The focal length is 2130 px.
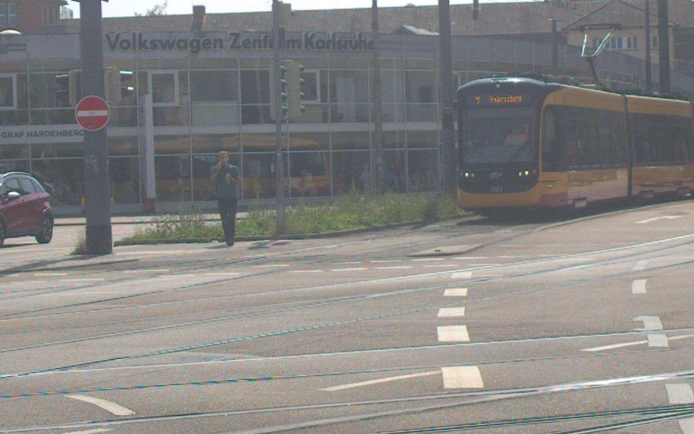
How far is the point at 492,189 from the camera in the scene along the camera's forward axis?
164ft

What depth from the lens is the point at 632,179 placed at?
58.5 meters

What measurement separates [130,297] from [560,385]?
11.8 metres

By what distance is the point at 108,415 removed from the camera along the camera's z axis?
12710 mm

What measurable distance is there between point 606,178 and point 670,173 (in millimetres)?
11209

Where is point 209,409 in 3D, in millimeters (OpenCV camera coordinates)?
(-827, 1149, 12839)

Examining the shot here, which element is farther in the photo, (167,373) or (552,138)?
(552,138)

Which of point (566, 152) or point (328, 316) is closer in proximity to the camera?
point (328, 316)

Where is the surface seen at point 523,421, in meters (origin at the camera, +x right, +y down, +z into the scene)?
(0.99, 1.14, 11.98)

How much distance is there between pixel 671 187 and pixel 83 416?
54017 mm

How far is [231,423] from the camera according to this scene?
1216cm

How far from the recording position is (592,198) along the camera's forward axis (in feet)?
173

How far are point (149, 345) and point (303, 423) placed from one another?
578 centimetres

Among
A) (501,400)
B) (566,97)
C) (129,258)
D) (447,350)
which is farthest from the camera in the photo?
(566,97)

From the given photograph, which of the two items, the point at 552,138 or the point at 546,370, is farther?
the point at 552,138

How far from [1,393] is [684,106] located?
5538cm

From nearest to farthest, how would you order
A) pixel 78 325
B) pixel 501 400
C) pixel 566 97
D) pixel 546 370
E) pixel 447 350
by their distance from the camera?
1. pixel 501 400
2. pixel 546 370
3. pixel 447 350
4. pixel 78 325
5. pixel 566 97

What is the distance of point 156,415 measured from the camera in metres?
12.6

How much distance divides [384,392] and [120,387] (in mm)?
1915

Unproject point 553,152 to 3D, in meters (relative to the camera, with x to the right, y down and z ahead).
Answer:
(4.86, -1.52, 50.40)

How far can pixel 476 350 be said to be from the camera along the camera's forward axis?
16494 millimetres

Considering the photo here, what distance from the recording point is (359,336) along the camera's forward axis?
17.9 metres

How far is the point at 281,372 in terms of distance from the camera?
49.5ft
